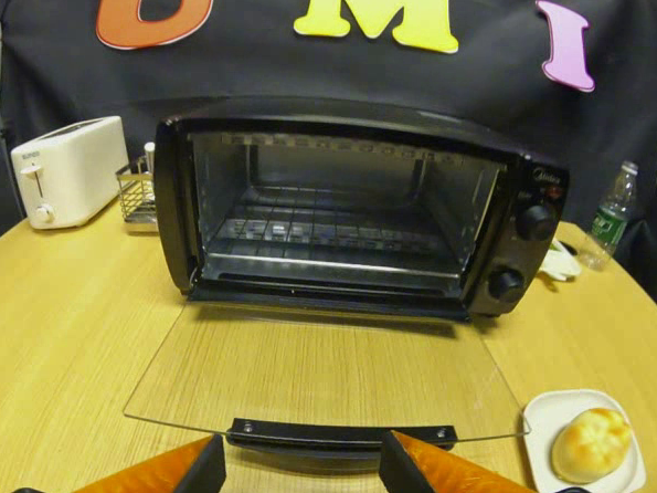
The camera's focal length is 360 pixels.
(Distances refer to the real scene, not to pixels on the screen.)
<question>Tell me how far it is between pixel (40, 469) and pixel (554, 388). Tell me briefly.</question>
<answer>About 40.7 centimetres, straight-line.</answer>
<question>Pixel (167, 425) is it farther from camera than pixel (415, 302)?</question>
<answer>no</answer>
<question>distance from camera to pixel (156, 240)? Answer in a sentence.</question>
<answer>I'd say 40.4 centimetres.</answer>
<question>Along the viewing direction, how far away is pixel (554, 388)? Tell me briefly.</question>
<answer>23.5 centimetres, roughly.</answer>
